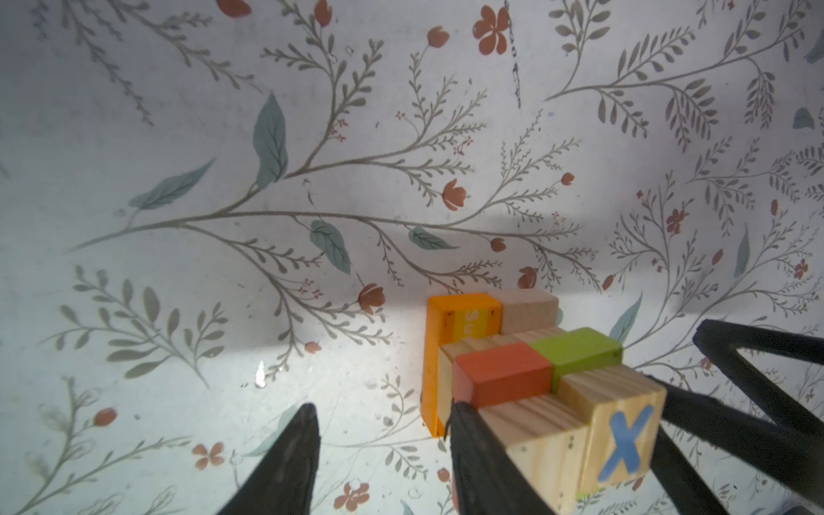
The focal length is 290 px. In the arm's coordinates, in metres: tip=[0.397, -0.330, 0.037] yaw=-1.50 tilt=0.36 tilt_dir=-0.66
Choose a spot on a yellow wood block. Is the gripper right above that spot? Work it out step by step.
Yellow wood block: pixel (616, 399)
Spot straight below the gripper: (365, 362)
Gap right in the image ≈ 0.066 m
Gap up in the image ≈ 0.011 m (measured in the arm's xy plane; from this camera angle, the point appears below the landing spot)
Image right, in the arm's axes = (cos(yaw), sin(yaw)) = (cos(-1.50), sin(-1.50)) = (0.071, -0.997)
Image up, in the arm's axes = (-sin(yaw), cos(yaw)) = (0.997, 0.071)
Move = gap right * image right + gap up * image up = 0.066 * (0.071, -0.997) + 0.011 * (0.997, 0.071) = (0.016, -0.065) m
Goal = tip + move = (0.397, -0.330) + (0.016, -0.065) = (0.413, -0.395) m
Distance to move = sqrt(0.016^2 + (-0.065)^2) = 0.067 m
Lined up (within 0.02 m)? 0.067 >= 0.02, so no
